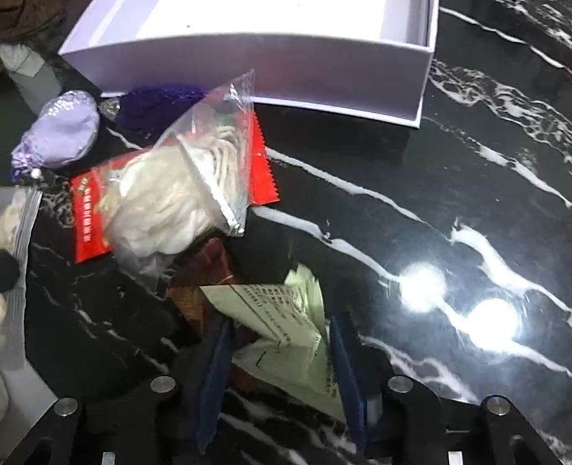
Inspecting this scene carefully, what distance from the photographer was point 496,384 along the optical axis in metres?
0.126

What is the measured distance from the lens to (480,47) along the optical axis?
0.527 feet

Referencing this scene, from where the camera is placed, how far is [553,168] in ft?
0.454

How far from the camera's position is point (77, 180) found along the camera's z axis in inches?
7.62

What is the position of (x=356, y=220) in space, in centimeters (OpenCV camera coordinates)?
(3.3, -0.6, 15.7)

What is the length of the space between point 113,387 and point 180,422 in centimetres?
13.7

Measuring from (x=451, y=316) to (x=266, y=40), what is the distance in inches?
5.85

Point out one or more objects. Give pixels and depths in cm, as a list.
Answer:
- white box (245, 46): 13.4 cm
- pale green sachet (284, 323): 11.5 cm
- lilac pouch (64, 130): 18.1 cm

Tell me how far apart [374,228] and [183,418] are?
11.8 centimetres

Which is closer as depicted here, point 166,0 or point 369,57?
point 369,57

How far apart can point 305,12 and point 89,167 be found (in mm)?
181

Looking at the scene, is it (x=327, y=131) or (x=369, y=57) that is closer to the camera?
(x=369, y=57)

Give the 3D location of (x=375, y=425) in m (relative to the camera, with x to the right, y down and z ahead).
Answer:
(0.021, 0.045, 0.067)

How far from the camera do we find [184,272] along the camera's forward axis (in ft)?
0.538

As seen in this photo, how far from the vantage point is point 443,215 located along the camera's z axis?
14.8 cm

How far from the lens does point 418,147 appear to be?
157 millimetres

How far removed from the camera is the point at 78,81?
23.0 cm
